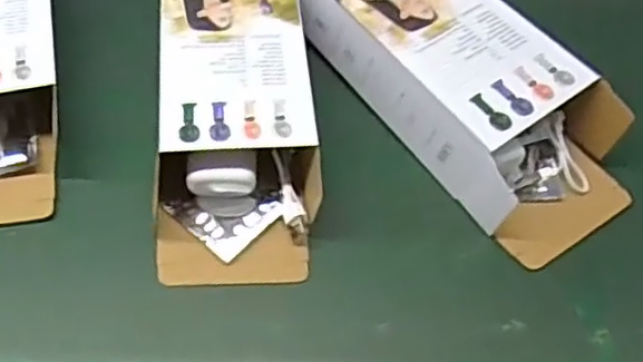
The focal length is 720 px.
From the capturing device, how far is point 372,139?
507 mm

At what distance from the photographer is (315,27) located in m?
0.535

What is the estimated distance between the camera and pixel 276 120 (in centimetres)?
44.8

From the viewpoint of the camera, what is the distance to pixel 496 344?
17.19 inches

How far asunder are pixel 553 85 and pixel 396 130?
10.2 centimetres

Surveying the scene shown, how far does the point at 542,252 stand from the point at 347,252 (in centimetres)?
12.1

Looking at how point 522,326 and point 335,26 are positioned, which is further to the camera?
point 335,26

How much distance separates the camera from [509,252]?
47.7 centimetres

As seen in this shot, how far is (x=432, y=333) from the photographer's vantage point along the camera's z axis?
1.413ft

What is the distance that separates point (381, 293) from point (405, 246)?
0.121 ft

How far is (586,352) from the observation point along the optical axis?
447mm

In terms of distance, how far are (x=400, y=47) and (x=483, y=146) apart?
0.086 meters

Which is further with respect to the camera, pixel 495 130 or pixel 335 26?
pixel 335 26

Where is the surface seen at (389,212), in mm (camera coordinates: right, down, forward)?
(43, 20, 476)

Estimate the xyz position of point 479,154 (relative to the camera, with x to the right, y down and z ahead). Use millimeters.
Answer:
(96, -16, 462)

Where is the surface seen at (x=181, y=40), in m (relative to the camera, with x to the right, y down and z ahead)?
(-0.093, -0.093, 0.473)

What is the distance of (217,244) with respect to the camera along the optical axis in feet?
1.479

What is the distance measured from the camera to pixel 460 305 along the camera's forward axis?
44.5 cm

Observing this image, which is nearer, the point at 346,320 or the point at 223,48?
the point at 346,320

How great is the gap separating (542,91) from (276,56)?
0.559 ft

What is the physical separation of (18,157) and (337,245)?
219mm
